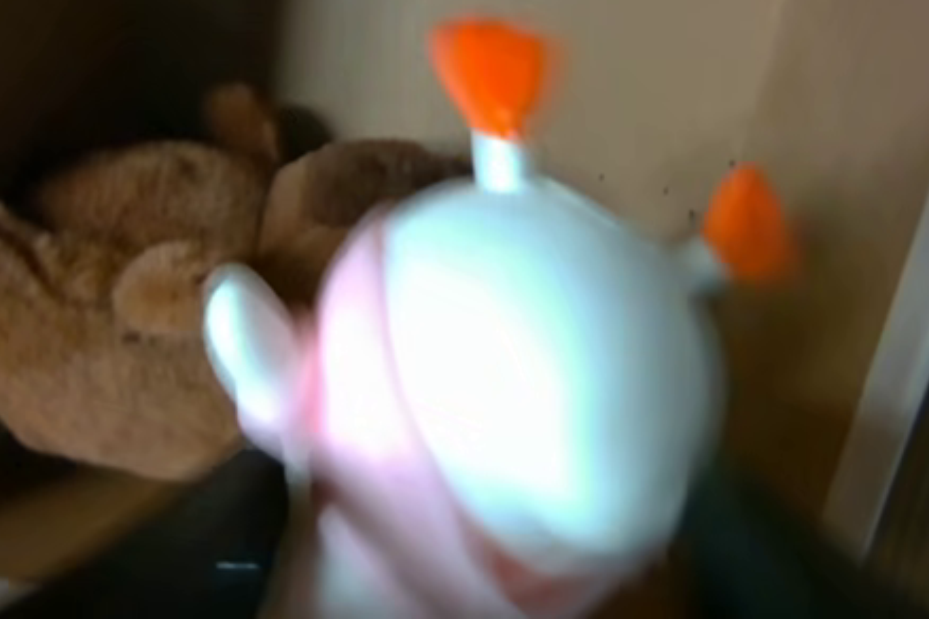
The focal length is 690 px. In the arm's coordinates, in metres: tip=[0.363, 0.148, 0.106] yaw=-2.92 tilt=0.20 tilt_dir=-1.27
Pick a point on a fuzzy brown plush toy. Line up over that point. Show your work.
Fuzzy brown plush toy: pixel (51, 297)
Going straight down, the gripper lands at: (476, 487)
Offset right in the image ~ -0.076 m
Offset up in the image ~ 0.016 m
Image right, in the arm's axes = (cos(yaw), sin(yaw)) = (cos(-2.92), sin(-2.92)) = (-0.976, -0.220)
Image up, in the arm's axes = (-sin(yaw), cos(yaw)) = (0.220, -0.976)
Move = offset right * image right + offset up * image up = -0.076 * (-0.976, -0.220) + 0.016 * (0.220, -0.976) = (0.078, 0.001) m
Goal = tip + move = (0.363, 0.148) + (0.078, 0.001) = (0.441, 0.149) m
Distance to move = sqrt(0.078**2 + 0.001**2) = 0.078 m
Lined up to begin with (within 0.02 m)? 0.078 >= 0.02, so no
